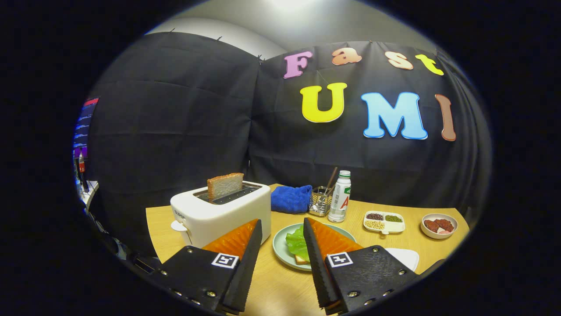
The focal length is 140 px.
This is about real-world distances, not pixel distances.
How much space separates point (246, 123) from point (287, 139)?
0.428 meters

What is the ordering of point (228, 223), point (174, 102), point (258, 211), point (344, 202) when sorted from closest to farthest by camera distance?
point (228, 223) → point (258, 211) → point (344, 202) → point (174, 102)

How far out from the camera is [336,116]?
0.753 m

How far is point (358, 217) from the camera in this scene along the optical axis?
1.489ft

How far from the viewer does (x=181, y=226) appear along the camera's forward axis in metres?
0.162

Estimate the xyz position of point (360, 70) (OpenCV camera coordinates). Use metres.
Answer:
(0.471, -0.673, 0.620)

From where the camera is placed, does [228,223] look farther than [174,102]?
No

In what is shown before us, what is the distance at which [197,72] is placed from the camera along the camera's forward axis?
68.2 centimetres

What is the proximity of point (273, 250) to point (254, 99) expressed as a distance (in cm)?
124.8

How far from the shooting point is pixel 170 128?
64.6 centimetres

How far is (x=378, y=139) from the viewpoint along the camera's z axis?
1.987ft

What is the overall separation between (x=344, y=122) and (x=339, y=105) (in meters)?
0.132

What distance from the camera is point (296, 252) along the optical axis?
0.816 feet

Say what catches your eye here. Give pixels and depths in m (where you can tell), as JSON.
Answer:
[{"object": "toast slice", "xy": [225, 185], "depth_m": 0.257}, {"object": "white bottle", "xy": [340, 196], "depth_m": 0.426}, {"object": "wooden table", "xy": [280, 285]}, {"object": "leafy greens", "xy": [296, 242], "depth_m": 0.283}, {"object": "pale green plate", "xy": [280, 251], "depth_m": 0.256}, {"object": "white toaster", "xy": [218, 215], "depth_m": 0.172}]

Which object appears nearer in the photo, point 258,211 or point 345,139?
point 258,211

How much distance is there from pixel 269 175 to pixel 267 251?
0.801 metres

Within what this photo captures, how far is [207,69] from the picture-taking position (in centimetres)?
73.9

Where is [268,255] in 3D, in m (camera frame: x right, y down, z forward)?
(-0.038, 0.234, 0.254)
